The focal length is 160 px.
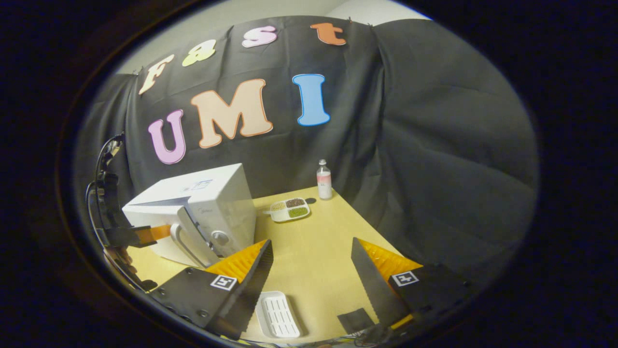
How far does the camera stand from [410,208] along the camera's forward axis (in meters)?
0.69

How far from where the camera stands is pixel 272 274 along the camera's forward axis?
324mm

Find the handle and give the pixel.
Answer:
[186,243]

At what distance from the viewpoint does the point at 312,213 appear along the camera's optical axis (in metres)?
0.60

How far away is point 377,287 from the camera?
66 mm

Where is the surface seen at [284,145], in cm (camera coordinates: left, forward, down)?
(11.3, 70.6, -17.0)

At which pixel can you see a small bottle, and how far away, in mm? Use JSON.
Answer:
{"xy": [324, 181], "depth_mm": 657}

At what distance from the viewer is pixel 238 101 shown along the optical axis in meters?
0.56

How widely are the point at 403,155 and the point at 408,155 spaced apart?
31mm

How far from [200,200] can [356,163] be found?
77.1cm

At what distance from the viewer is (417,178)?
2.047ft

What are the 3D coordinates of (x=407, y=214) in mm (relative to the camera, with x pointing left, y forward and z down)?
(-554, 727, 233)

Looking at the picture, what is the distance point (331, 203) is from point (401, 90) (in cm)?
75.7

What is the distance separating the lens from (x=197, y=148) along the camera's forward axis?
0.58 meters

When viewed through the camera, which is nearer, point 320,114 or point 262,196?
point 320,114

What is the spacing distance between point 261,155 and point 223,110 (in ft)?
1.01

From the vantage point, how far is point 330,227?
0.50 m
